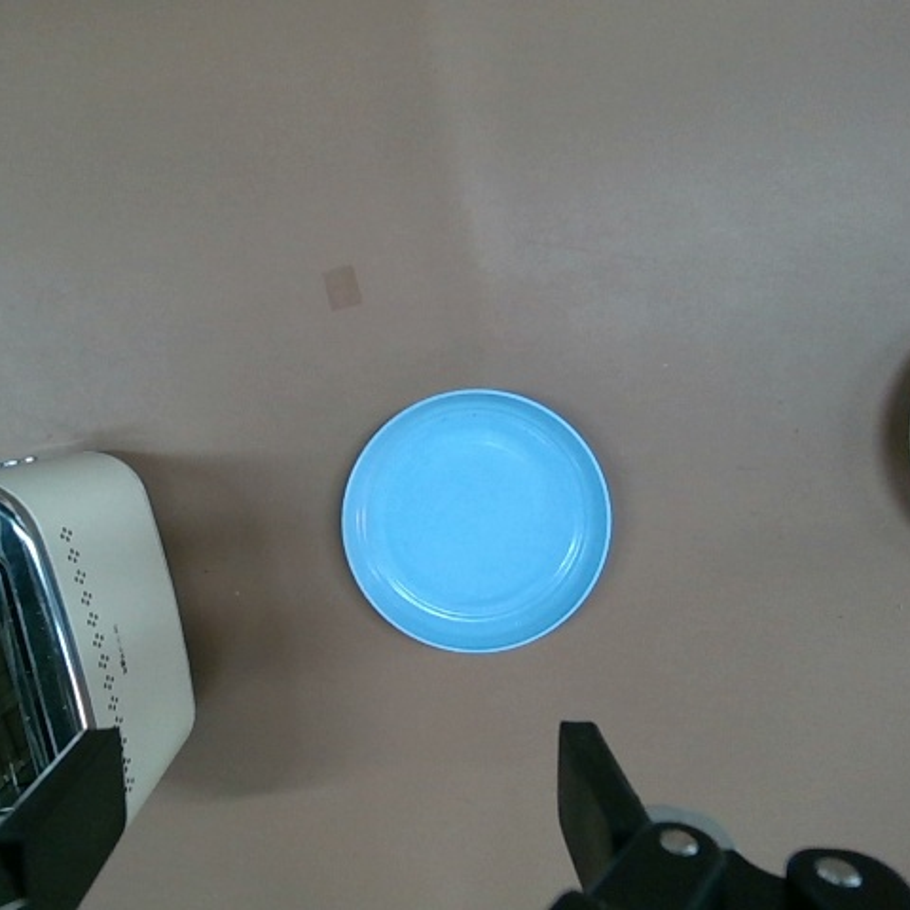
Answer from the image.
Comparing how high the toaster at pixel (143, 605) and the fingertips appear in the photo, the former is higher.
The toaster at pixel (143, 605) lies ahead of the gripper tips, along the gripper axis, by 0.336 m.
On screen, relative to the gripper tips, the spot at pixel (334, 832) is lower.
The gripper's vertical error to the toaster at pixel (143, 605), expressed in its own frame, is 0.066 m down.
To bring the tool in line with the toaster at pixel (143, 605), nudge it left.
